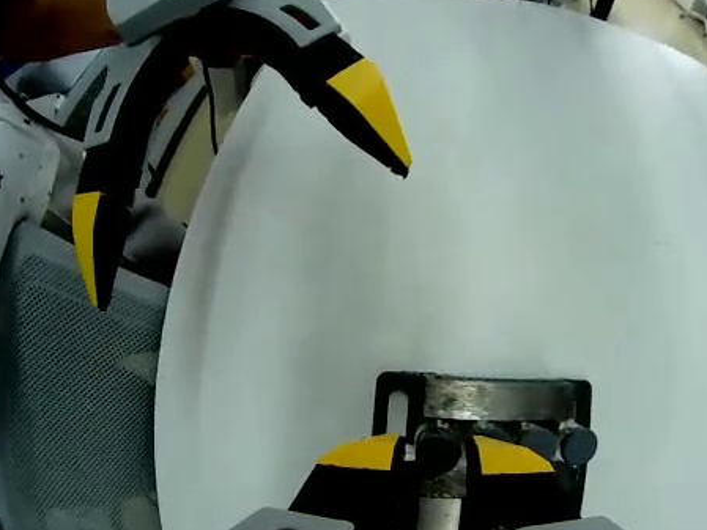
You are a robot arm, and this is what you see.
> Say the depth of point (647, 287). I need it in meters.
Around 0.18 meters.
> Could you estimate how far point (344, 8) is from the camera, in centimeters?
Around 38 centimeters.
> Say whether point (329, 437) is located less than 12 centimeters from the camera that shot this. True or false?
False.
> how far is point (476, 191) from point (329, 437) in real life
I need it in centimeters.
Around 20 centimeters.
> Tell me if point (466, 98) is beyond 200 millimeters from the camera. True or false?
True.
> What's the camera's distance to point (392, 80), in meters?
Around 0.29 meters.
